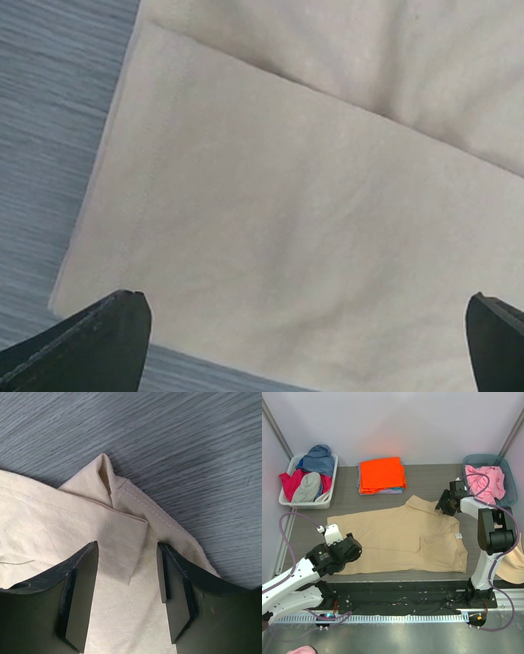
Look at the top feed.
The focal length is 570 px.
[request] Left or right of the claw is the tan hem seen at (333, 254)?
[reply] right
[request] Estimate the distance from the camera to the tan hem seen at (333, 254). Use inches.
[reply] 10.0 inches
